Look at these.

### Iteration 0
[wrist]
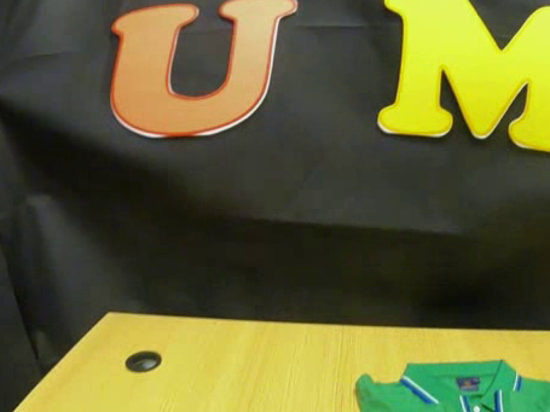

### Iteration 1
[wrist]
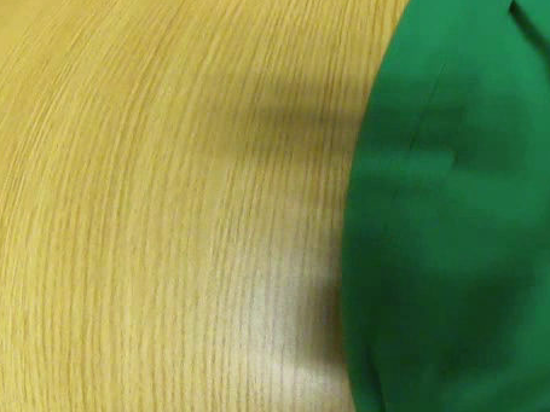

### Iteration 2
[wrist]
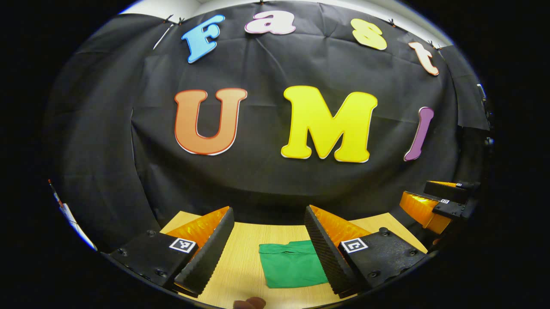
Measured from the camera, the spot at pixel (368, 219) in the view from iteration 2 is 45.6 centimetres away.
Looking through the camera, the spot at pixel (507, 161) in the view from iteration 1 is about 12.9 centimetres away.
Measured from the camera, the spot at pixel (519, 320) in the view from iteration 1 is 10.8 centimetres away.
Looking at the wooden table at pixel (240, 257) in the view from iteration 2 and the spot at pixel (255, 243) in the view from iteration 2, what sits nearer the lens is the wooden table at pixel (240, 257) in the view from iteration 2.
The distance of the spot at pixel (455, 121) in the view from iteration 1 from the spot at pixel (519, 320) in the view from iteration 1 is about 9.1 centimetres.
